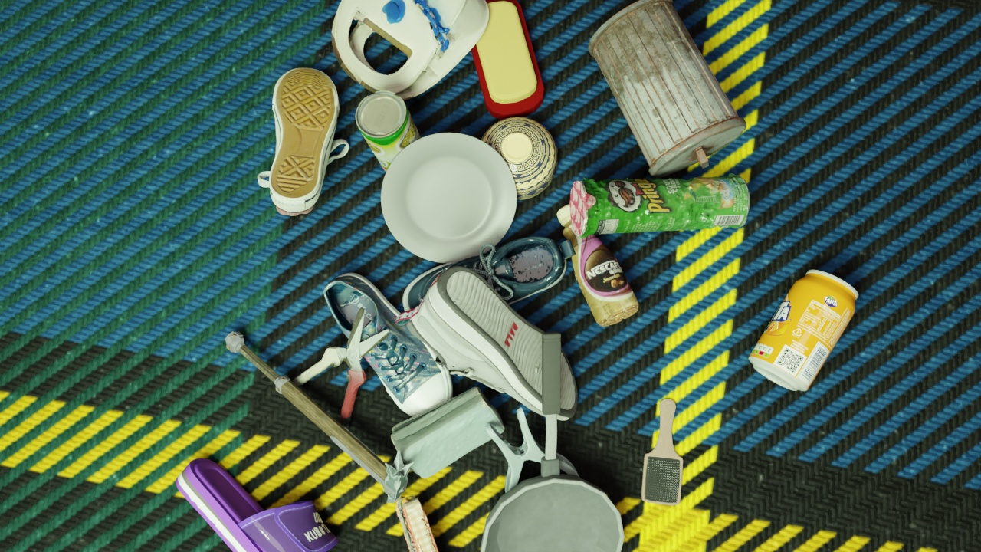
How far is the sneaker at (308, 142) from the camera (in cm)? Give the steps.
Edge pixels: (318, 70), (291, 216)
Actual size across the view ≈ 20.1 cm
Size in the image = √((318 − 291)² + (216 − 70)²) = 148 px
Focal length ≈ 700 px
Depth = focal length × actual size / size in the image = 700 × 20.1 / 148 = 95.1 cm
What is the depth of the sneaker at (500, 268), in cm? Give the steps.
Edge pixels: (403, 293), (573, 255)
Actual size across the view ≈ 22.6 cm
Size in the image = √((573 − 403)² + (293 − 255)²) = 174 px
Depth = focal length × actual size / size in the image = 700 × 22.6 / 174 = 90.9 cm
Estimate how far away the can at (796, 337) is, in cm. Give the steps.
Edge pixels: (837, 277), (772, 381)
Actual size across the view ≈ 15.6 cm
Size in the image = √((837 − 772)² + (381 − 277)²) = 123 px
Depth = focal length × actual size / size in the image = 700 × 15.6 / 123 = 88.8 cm
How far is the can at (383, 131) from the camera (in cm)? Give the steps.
Edge pixels: (366, 96), (400, 152)
Actual size across the view ≈ 8.6 cm
Size in the image = √((400 − 366)² + (152 − 96)²) = 66 px
Depth = focal length × actual size / size in the image = 700 × 8.6 / 66 = 91.2 cm
